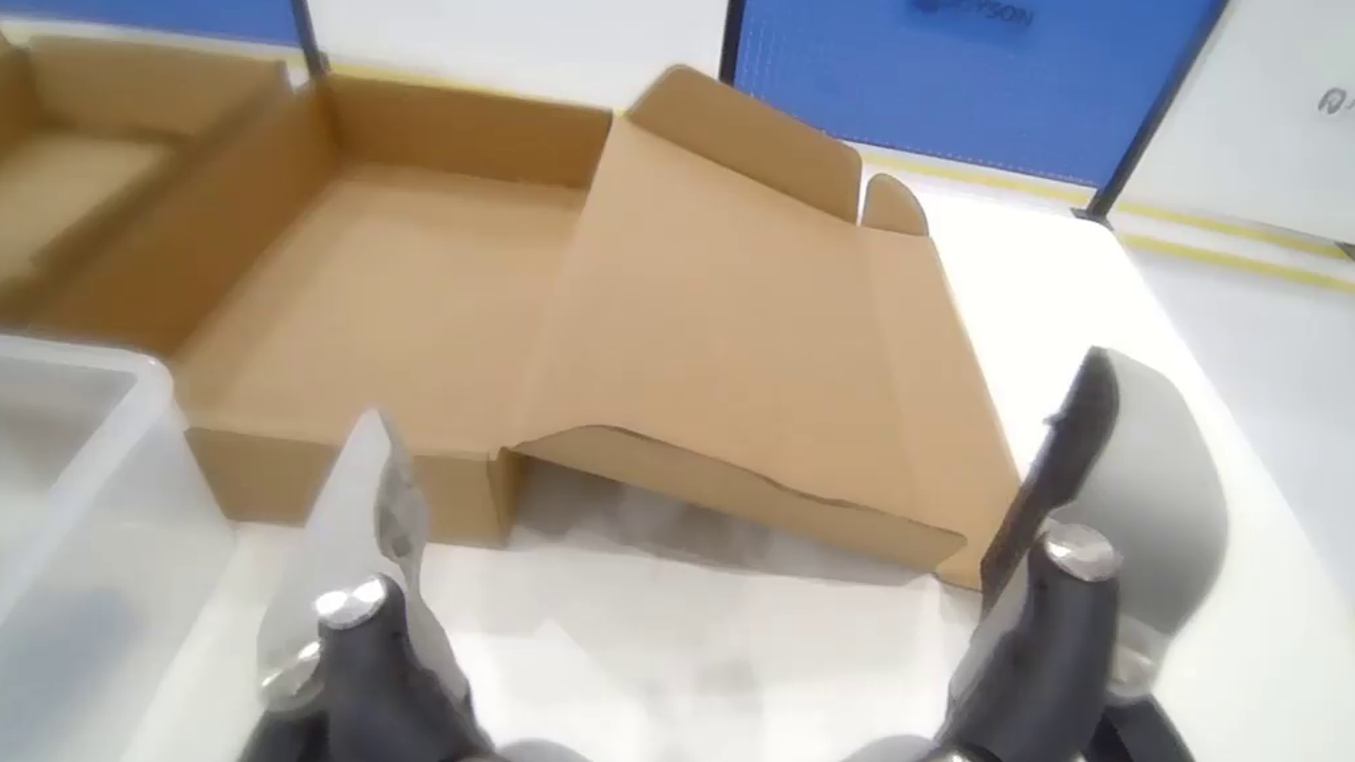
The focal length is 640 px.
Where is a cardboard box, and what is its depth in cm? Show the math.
Pixel: (664, 298)
Edge pixels: (87, 263), (966, 338)
Size in pixels = √((966 - 87)² + (338 - 263)²) = 882 px
Actual size ≈ 49.3 cm
Depth = focal length · actual size / size in pixels = 640 · 49.3 / 882 = 35.8 cm
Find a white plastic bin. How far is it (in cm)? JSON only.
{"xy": [80, 599], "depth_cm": 18.1}
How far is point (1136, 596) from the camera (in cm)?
7.5
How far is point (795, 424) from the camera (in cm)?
31.5
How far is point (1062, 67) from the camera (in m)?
2.16
